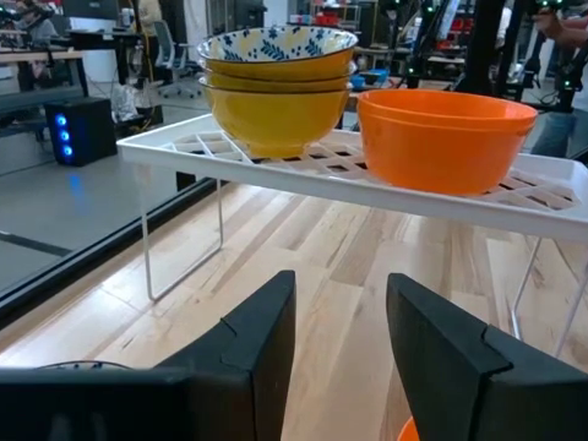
claw alignment to the plain orange bowl @ 428,158 ... 2.3 inches right, then 0.4 inches up.
vertical fingertip jog to the patterned bowl @ 305,61 in wrist frame ... 2.6 inches up.
the patterned bowl @ 305,61 sideways distance from gripper ... 0.6 inches left.
the white rack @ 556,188 left/right from fingers ... 6.7 inches right.
forward distance from the gripper tips along the gripper's pointing direction to the white rack ... 7.3 inches.
fingertip approach offset of the plain orange bowl @ 428,158 ... 5.7 inches.
